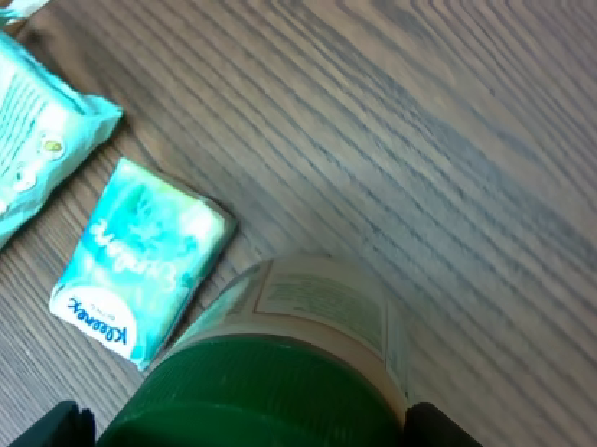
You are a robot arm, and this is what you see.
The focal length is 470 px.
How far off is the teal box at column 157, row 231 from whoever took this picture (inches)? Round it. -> That's 7 inches.
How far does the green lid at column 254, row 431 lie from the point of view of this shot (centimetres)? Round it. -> Somewhere near 7 centimetres.
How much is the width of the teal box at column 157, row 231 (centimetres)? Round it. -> About 5 centimetres across.
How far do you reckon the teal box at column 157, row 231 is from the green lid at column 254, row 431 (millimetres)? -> Approximately 127 millimetres.
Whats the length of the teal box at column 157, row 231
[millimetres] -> Around 72 millimetres, longest side.
